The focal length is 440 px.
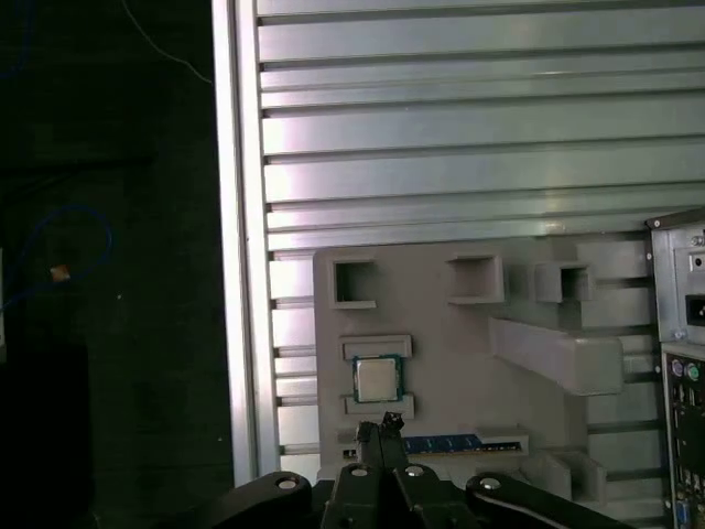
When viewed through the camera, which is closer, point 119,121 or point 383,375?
point 383,375

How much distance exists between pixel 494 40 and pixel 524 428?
325mm

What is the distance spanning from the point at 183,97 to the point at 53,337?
76.1 cm

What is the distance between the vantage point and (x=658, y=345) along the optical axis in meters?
0.357

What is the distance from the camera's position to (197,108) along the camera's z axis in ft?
3.991

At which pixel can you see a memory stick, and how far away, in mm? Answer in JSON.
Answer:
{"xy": [456, 443], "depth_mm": 338}

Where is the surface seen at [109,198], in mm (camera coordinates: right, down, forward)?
(-675, -200, 1211)

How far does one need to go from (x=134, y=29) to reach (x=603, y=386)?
1451 mm

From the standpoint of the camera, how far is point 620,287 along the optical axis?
1.198 feet

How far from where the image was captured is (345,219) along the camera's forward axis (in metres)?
0.365

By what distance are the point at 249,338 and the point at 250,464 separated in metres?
0.102

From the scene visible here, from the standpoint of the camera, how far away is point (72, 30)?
1224 mm

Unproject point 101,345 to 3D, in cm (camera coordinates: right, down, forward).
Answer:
(-69.1, 20.8, 120.1)

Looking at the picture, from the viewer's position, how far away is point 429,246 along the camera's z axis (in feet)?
1.175

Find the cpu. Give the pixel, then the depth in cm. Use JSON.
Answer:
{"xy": [377, 380], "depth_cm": 34.0}

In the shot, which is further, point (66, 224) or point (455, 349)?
point (66, 224)

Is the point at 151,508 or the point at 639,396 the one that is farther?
the point at 151,508

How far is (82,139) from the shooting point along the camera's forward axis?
1.215 metres

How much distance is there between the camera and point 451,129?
0.367 m
